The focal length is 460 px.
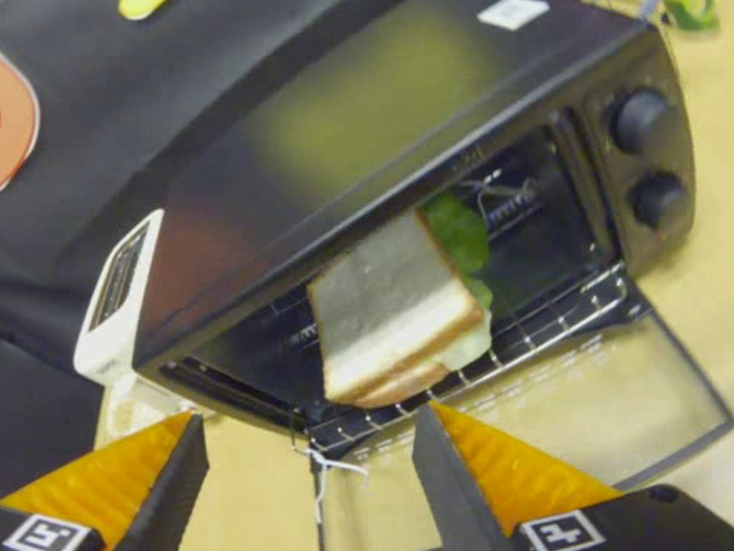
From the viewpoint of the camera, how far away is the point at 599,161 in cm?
19.0

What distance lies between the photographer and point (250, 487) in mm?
346

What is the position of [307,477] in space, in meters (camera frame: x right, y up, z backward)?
(-0.041, -0.182, -0.328)

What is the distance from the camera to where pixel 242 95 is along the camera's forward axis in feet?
1.77

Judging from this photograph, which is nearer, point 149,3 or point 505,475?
point 505,475

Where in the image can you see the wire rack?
(529, 329)

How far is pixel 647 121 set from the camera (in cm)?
16.5

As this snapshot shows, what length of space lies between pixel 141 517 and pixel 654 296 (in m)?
0.31

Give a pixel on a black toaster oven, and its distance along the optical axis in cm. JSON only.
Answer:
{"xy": [386, 129], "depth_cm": 20.9}

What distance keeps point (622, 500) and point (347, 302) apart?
21.8cm

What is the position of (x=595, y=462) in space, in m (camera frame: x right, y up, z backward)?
(0.139, -0.130, -0.228)

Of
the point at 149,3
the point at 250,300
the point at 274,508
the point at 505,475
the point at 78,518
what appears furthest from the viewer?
the point at 149,3

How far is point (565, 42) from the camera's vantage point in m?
0.17

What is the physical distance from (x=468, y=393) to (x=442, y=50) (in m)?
0.25

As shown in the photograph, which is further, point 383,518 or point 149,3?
point 149,3

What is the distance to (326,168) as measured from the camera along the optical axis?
22.0 cm

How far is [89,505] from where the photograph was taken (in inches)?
3.02

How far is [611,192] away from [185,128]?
529 millimetres

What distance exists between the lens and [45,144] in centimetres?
50.5
